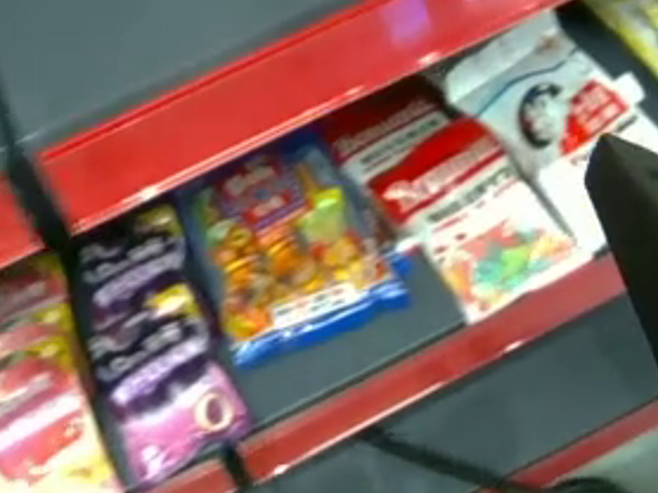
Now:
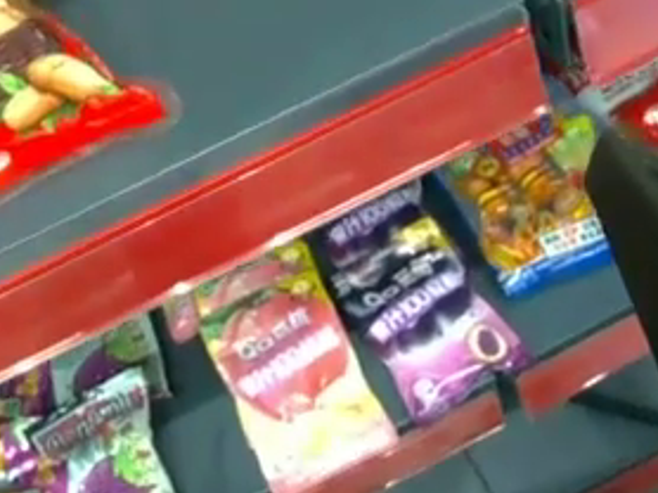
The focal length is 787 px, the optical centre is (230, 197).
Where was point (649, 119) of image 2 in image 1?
[390, 195]
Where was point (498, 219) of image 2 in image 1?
[240, 289]
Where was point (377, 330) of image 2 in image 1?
[120, 394]
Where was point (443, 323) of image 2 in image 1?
[176, 391]
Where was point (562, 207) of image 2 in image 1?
[297, 279]
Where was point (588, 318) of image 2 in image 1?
[311, 388]
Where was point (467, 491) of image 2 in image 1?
out of view
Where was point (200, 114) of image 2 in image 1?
out of view
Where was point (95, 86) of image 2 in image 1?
out of view
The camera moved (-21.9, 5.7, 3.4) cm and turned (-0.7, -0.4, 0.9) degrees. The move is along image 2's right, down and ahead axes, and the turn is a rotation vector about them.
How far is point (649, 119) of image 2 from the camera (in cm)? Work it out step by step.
Same point in image 1: (390, 195)
Lens distortion: small
With the camera's turn undone = (390, 195) rotated by (0.7, 0.4, -0.9) degrees = (396, 183)
Disparity in x = 396 - 649 = -253 px
Pixels from centre = 396 - 230 = 166 px
Depth = (focal length × move right - pixels from centre × move ahead) / disparity = (787 × (-21.9) - 166 × 3.4) / (-253) = (-17235.3 - 564.4) / (-253) = -17799.7 / (-253) = 70.4 cm
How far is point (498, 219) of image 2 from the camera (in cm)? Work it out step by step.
Same point in image 1: (240, 289)
Lens distortion: small
With the camera's turn undone = (240, 289) rotated by (0.7, 0.4, -0.9) degrees = (247, 279)
Disparity in x = 247 - 498 = -251 px
Pixels from centre = 247 - 230 = 17 px
Depth = (focal length × move right - pixels from centre × move ahead) / disparity = (787 × (-21.9) - 17 × 3.4) / (-251) = (-17235.3 - 57.8) / (-251) = -17293.1 / (-251) = 68.9 cm
